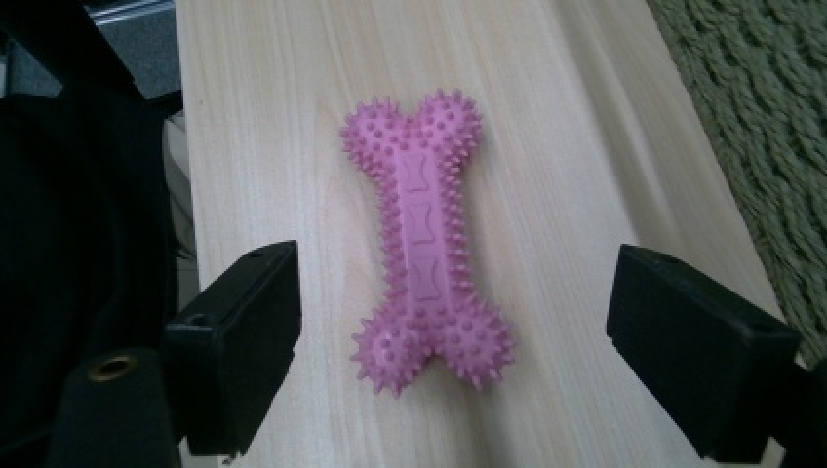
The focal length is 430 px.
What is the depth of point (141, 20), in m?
1.14
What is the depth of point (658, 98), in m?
0.19
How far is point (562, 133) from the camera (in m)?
0.19
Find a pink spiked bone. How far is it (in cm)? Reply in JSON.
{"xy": [435, 318], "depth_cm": 14.8}
